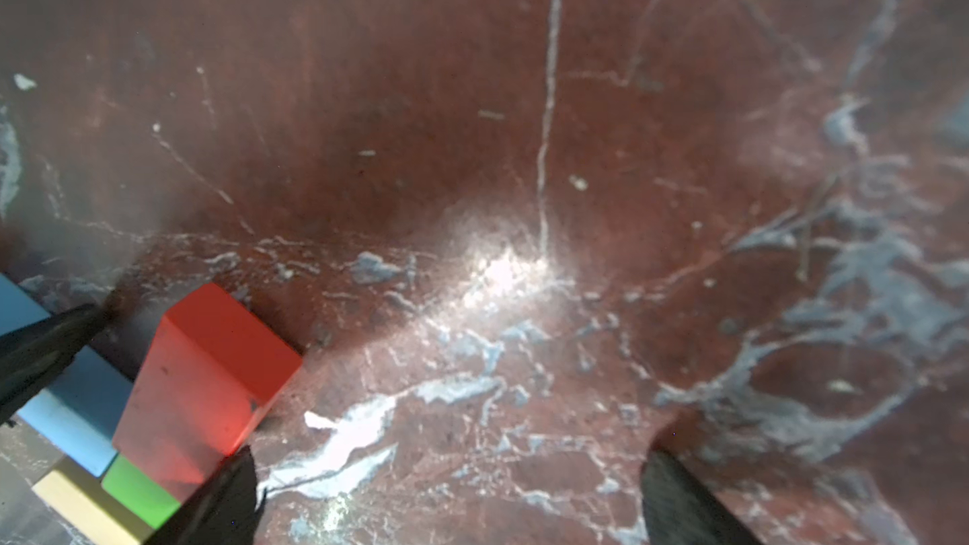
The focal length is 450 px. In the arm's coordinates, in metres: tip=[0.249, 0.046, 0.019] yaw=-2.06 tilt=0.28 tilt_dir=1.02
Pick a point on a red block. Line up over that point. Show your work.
Red block: at (217, 369)
Spot straight below the gripper: (466, 422)
Gap right in the image ≈ -0.053 m
Gap up in the image ≈ 0.016 m
Image right, in the arm's axes = (cos(yaw), sin(yaw)) = (cos(-2.06), sin(-2.06)) = (-0.470, -0.883)
Image up, in the arm's axes = (-sin(yaw), cos(yaw)) = (0.883, -0.470)
Move = gap right × image right + gap up × image up = -0.053 × (-0.470, -0.883) + 0.016 × (0.883, -0.470) = (0.039, 0.039) m
New position = tip + move = (0.249, 0.046) + (0.039, 0.039) = (0.288, 0.085) m
Distance to move = √(0.039² + 0.039²) = 0.055 m
Lined up to begin with (within 0.02 m)? 0.055 ≥ 0.02, so no
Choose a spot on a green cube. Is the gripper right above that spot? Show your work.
Green cube: at (128, 484)
Spot straight below the gripper: (466, 422)
Gap right in the image ≈ -0.103 m
Gap up in the image ≈ -0.043 m
Image right, in the arm's axes = (cos(yaw), sin(yaw)) = (cos(-2.06), sin(-2.06)) = (-0.470, -0.883)
Image up, in the arm's axes = (-sin(yaw), cos(yaw)) = (0.883, -0.470)
Move = gap right × image right + gap up × image up = -0.103 × (-0.470, -0.883) + (-0.043) × (0.883, -0.470) = (0.010, 0.111) m
New position = tip + move = (0.249, 0.046) + (0.010, 0.111) = (0.259, 0.157) m
Distance to move = √(0.010² + 0.111²) = 0.111 m
Lined up (within 0.02 m)? 0.111 ≥ 0.02, so no
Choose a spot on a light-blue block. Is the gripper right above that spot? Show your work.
Light-blue block: at (74, 411)
Spot straight below the gripper: (466, 422)
Gap right in the image ≈ -0.111 m
Gap up in the image ≈ -0.016 m (measured parallel to the ground, though from here the point appears above the landing spot)
Image right, in the arm's axes = (cos(yaw), sin(yaw)) = (cos(-2.06), sin(-2.06)) = (-0.470, -0.883)
Image up, in the arm's axes = (-sin(yaw), cos(yaw)) = (0.883, -0.470)
Move = gap right × image right + gap up × image up = -0.111 × (-0.470, -0.883) + (-0.016) × (0.883, -0.470) = (0.038, 0.106) m
New position = tip + move = (0.249, 0.046) + (0.038, 0.106) = (0.287, 0.152) m
Distance to move = √(0.038² + 0.106²) = 0.113 m
Lined up (within 0.02 m)? 0.113 ≥ 0.02, so no
